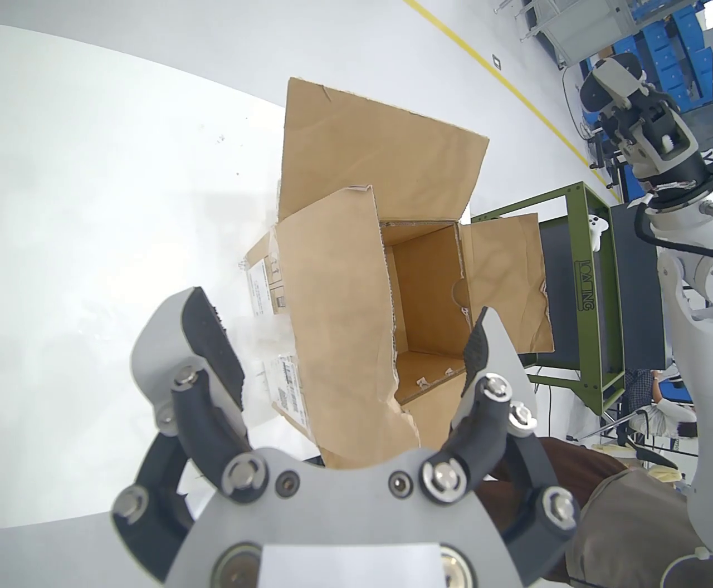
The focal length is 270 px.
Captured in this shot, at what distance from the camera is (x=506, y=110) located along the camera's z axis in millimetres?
2402

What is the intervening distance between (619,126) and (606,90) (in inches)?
1.42

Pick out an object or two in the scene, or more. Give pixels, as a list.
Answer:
- box (334, 301)

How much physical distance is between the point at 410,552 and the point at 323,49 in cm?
181.7

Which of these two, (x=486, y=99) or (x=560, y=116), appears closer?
(x=486, y=99)

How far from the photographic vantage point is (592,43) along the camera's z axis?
9.311 feet

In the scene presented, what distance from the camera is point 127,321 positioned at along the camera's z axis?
0.316 m

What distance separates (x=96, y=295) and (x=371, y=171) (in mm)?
353

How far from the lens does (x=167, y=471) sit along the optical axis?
7.3 cm

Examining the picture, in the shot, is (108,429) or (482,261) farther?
(482,261)

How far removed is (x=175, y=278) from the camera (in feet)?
1.143

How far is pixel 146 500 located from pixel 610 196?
5.888m

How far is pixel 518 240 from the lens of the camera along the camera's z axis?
0.418 metres

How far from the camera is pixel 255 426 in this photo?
391 millimetres

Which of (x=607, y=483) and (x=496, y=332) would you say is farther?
(x=607, y=483)

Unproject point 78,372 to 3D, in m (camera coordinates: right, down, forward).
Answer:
(-0.308, 0.087, 0.285)

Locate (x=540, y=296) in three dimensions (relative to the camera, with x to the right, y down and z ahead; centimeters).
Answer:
(31.7, -0.2, 42.0)

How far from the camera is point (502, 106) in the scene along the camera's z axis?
93.36 inches
